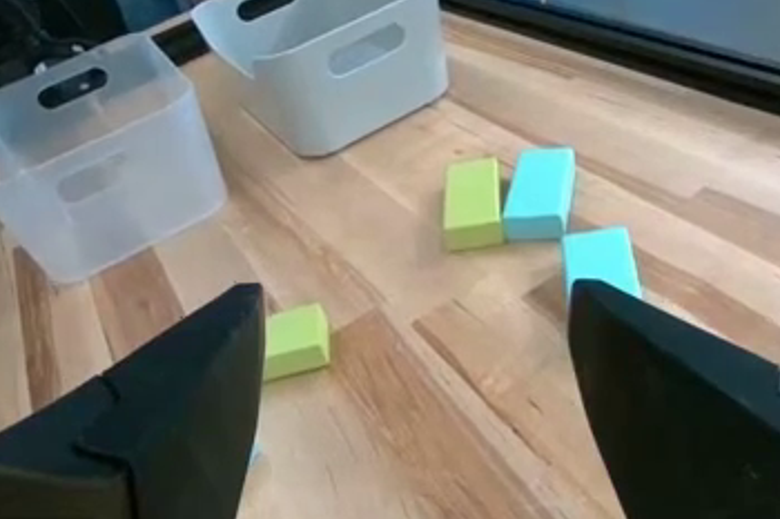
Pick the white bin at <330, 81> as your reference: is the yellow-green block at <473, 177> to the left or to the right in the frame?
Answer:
Right
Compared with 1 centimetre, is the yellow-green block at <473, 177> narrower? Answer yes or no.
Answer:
No
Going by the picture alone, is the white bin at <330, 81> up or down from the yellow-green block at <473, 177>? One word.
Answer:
Up
